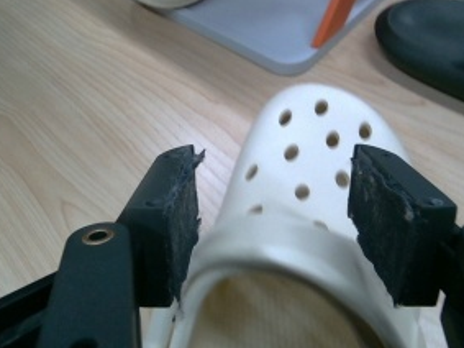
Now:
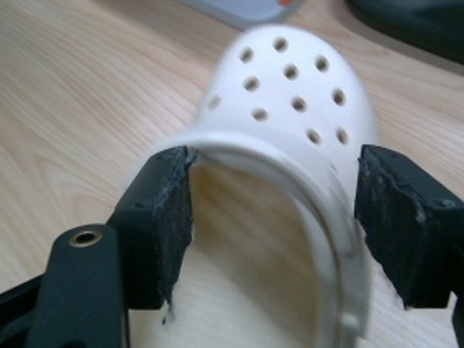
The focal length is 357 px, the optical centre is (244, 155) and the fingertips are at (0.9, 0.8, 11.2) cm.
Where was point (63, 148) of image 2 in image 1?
[86, 192]
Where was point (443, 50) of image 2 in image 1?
out of view
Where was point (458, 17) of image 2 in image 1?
out of view
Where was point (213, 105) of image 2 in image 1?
[251, 175]
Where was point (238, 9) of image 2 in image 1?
[269, 50]
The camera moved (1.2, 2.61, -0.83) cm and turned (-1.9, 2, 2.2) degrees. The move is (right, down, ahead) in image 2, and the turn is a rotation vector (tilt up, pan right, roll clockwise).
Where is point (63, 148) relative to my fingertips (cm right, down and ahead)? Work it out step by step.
In image 1: (86, 192)
Lens distortion: small
With the camera's turn undone = (86, 192) rotated by (1.9, -2, -2.2) degrees = (73, 187)
Disparity in y = 187 − 148 = 39 px
Pixels from centre = 187 − 155 = 32 px
Depth = (focal length × move down − pixels from centre × move ahead) / disparity = (357 × 2.61 − 32 × (-0.83)) / 39 = (931.77 − (-26.56)) / 39 = 958.33 / 39 = 24.6 cm
Right of the camera = (x − centre x) × depth / focal length = (63 − 244) × 24.6 / 357 = -12.5 cm
Down from the camera = (y − centre y) × depth / focal length = (148 − 155) × 24.6 / 357 = -0.5 cm
From the fingertips = (right, down, depth) − fingertips = (-12.5, -0.5, 24.6) − (0.9, 0.8, 11.2) = (-13.4, -1.3, 13.4) cm
Is that point where the fingertips would close? no
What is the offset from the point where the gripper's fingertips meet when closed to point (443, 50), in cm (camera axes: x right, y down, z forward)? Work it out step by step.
In image 1: out of view, so can't triangulate
Depth ≈ 25.2 cm
Right of the camera ≈ 14.2 cm
Down from the camera ≈ -7.5 cm
From the fingertips = (right, down, depth) − fingertips = (14.2, -7.5, 25.2) − (0.9, 0.8, 11.2) = (13.3, -8.3, 14.0) cm
Is that point where the fingertips would close? no
